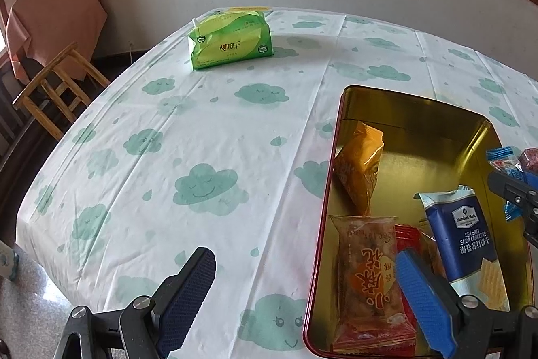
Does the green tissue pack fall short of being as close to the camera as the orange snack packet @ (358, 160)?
yes
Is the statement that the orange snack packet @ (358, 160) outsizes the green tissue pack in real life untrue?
yes
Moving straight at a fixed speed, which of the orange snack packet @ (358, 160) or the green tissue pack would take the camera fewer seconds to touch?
the orange snack packet
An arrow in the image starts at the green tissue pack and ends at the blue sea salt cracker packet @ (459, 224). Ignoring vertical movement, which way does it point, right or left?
right
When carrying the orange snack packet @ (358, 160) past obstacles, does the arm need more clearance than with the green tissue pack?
no
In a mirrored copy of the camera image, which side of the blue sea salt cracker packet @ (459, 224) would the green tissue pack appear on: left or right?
right
